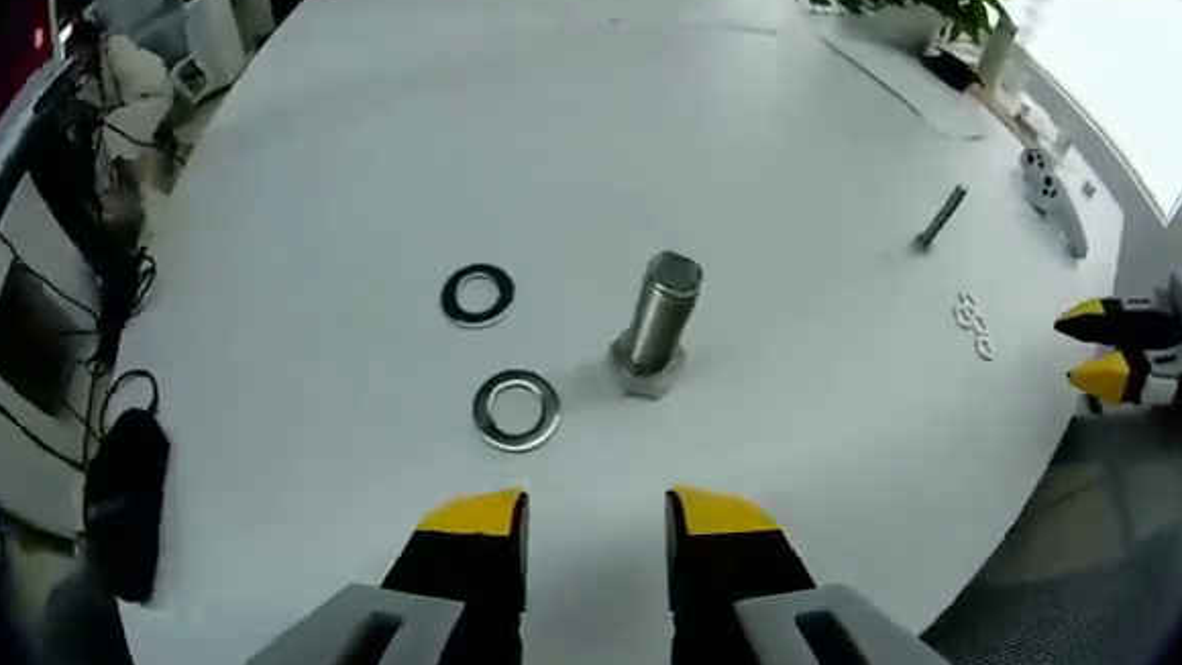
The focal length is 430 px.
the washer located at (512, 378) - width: 4 centimetres
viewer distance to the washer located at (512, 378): 18 centimetres
